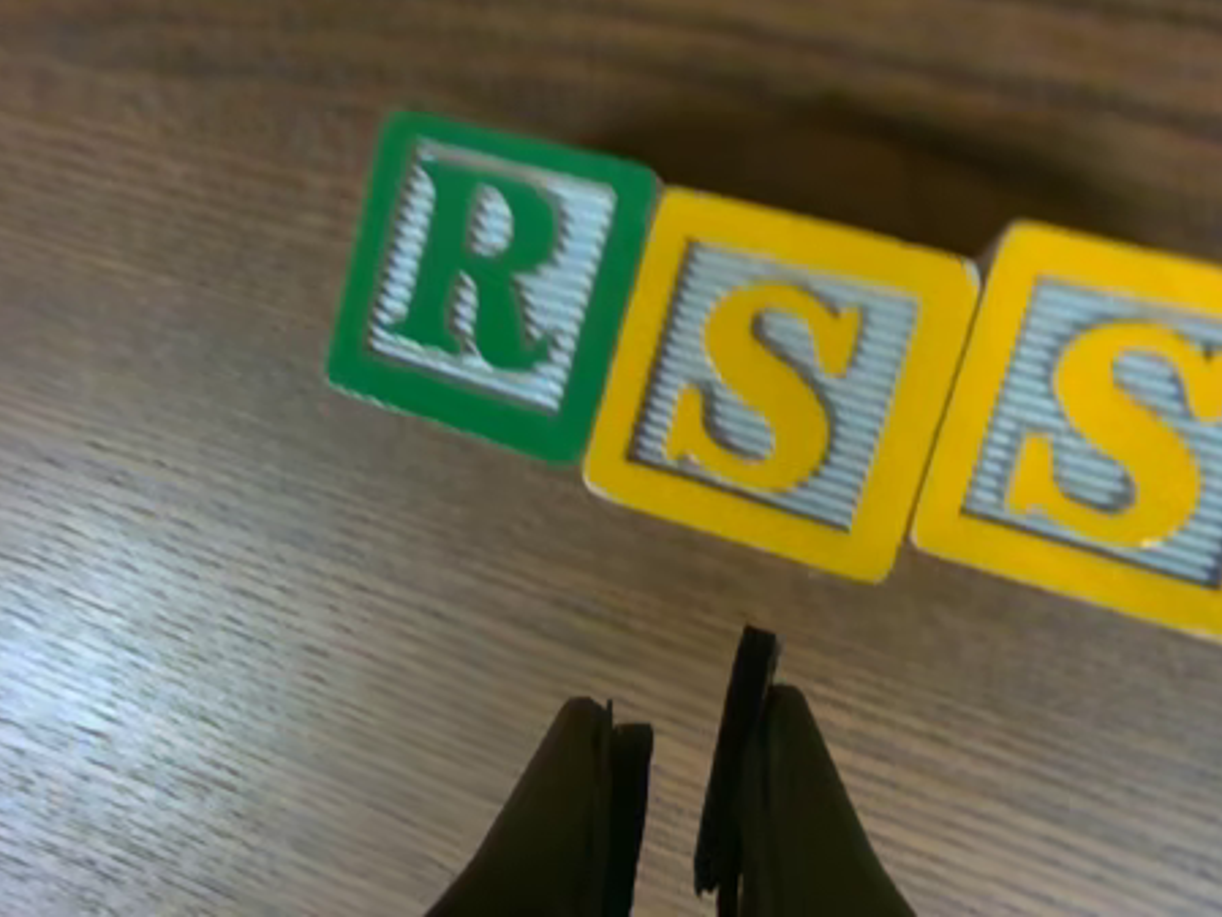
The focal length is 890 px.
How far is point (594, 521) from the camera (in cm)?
11.9
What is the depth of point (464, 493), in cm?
12.4
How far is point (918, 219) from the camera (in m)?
0.11
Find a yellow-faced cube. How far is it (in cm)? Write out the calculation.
Pixel: (793, 327)
Endpoints: (620, 335), (934, 426)
Apparent size = √((934 - 620)² + (426 - 335)²) = 327 px
True size ≈ 3.0 cm
Depth = focal length · true size / apparent size = 890 · 3.0 / 327 = 8.2 cm
